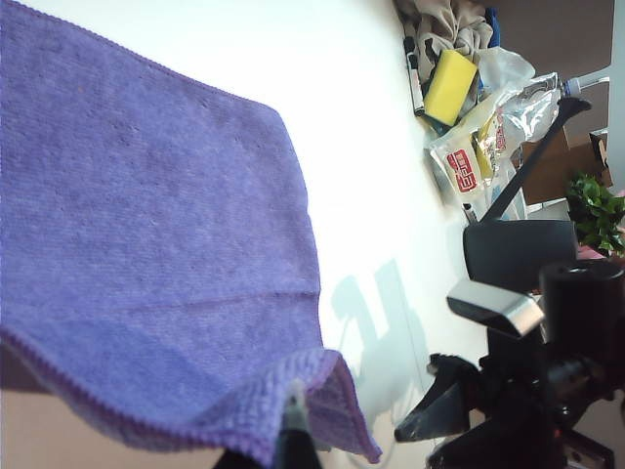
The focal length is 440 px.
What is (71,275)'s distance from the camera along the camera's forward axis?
21.5 centimetres

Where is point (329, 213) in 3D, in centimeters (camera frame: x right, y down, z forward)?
(0.8, -2.2, 42.8)

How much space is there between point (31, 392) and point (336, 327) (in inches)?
9.76

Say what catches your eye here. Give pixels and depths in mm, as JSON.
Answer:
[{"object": "yellow sponge", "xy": [451, 86], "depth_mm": 718}, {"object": "green plant", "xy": [595, 210], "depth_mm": 1282}, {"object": "cloth", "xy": [157, 244], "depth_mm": 255}]

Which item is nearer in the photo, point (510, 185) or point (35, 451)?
point (35, 451)

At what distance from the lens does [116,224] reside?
0.237m

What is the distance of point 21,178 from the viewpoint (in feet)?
0.670

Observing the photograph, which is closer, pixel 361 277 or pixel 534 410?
pixel 534 410

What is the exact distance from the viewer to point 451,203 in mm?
777

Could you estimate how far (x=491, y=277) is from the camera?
2.513 ft

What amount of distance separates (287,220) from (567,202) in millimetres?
1293

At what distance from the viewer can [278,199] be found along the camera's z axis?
1.187 ft

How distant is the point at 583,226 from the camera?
132.1cm

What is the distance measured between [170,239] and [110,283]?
0.044 meters

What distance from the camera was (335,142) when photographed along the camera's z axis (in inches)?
18.47

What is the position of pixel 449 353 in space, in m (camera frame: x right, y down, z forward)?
(0.178, 0.162, 0.613)

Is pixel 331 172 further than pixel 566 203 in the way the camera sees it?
No

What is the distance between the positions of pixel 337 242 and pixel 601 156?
1.236m
